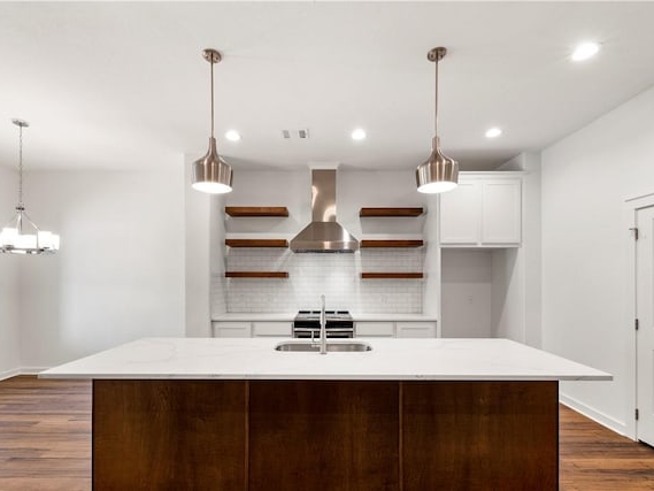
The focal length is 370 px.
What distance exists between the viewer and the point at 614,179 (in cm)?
317

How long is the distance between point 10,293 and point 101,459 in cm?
418

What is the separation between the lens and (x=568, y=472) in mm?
2571

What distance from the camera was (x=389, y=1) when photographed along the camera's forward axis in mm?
1867

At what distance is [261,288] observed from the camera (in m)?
4.91

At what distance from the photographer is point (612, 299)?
10.5 feet

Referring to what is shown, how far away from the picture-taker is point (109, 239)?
5.09m

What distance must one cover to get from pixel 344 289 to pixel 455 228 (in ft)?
5.29

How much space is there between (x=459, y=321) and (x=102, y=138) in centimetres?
473

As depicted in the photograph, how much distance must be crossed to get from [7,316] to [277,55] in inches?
201

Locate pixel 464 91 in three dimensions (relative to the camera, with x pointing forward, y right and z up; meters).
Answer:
(2.79, 1.04, 1.16)

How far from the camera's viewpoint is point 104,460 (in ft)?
6.65

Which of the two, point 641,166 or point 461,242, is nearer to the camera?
point 641,166

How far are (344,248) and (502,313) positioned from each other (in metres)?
2.20

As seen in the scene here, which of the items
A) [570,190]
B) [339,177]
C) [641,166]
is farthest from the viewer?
[339,177]

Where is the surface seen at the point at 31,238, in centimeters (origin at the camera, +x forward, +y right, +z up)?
(335, -270, 6)

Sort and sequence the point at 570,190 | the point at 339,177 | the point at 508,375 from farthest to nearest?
the point at 339,177 → the point at 570,190 → the point at 508,375

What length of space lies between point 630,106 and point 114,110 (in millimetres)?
4275

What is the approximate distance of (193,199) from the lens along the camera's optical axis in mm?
4289

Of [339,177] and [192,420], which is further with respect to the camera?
[339,177]

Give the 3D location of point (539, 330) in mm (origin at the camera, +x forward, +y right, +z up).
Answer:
(4141, 2385, -956)

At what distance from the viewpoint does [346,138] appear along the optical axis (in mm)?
3771

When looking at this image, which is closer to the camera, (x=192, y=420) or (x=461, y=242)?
(x=192, y=420)
